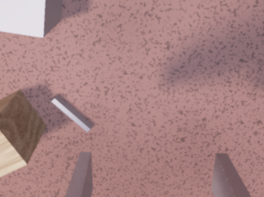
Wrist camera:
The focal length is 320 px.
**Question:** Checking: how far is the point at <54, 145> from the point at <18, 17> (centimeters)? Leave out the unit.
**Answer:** 11.7

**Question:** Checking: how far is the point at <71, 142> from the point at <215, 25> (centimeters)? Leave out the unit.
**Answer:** 13.6

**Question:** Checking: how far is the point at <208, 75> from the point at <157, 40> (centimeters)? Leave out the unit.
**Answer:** 4.4

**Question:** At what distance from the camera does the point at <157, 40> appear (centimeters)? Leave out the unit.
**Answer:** 21.0

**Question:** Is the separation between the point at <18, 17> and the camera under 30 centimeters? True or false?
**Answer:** True.

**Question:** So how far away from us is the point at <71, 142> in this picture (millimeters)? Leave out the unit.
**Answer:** 246

